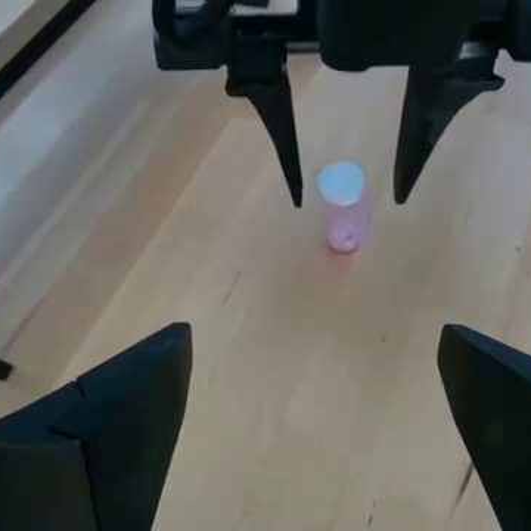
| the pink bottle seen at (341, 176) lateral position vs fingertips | Right 2.9cm. |
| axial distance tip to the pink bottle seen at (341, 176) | 17.5cm. |
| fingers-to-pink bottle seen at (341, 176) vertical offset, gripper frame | Up 1.3cm. |
